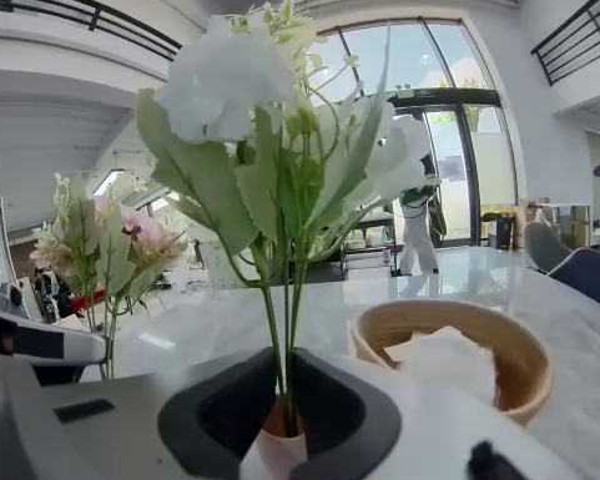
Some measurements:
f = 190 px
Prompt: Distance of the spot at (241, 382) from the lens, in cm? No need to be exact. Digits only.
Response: 6

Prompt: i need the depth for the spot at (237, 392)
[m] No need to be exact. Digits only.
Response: 0.06

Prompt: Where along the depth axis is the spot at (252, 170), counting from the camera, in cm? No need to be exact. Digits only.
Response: 8

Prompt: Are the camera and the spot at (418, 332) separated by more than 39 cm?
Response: No.

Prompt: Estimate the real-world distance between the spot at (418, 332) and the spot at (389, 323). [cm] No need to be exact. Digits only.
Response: 5

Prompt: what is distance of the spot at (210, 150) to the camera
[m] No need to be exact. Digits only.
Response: 0.08

